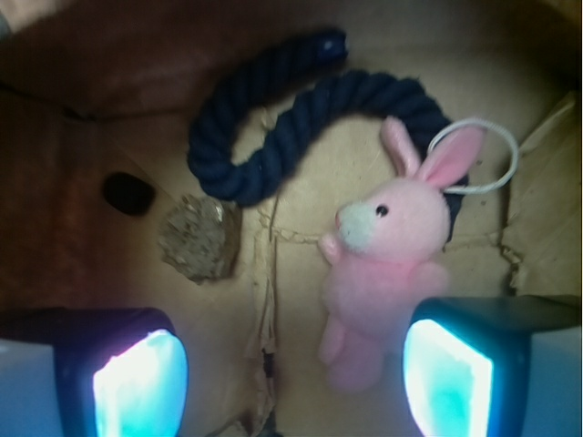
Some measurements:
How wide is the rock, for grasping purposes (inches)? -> 1.3
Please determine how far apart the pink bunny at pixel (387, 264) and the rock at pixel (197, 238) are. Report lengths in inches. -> 2.7
